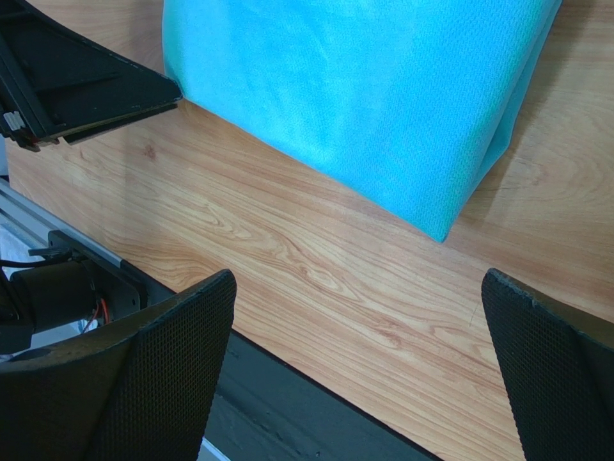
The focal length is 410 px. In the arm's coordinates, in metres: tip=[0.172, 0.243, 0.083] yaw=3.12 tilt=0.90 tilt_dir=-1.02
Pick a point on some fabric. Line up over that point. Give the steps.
Fabric: at (375, 85)
Spot straight below the gripper: (444, 243)
Error right in the image ≈ -0.020 m
Error up in the image ≈ 0.074 m
Image right, in the arm's axes = (cos(yaw), sin(yaw)) = (cos(3.12), sin(3.12)) = (-1.000, 0.022)
Image up, in the arm's axes = (-sin(yaw), cos(yaw)) = (-0.022, -1.000)
Move = error right · image right + error up · image up = -0.020 · (-1.000, 0.022) + 0.074 · (-0.022, -1.000) = (0.018, -0.074) m
Target = tip + move = (0.172, 0.243) + (0.018, -0.074) = (0.190, 0.169) m
Distance to move = √(0.018² + (-0.074)²) = 0.076 m
Lined up before the move (within 0.02 m)? 0.076 ≥ 0.02, so no
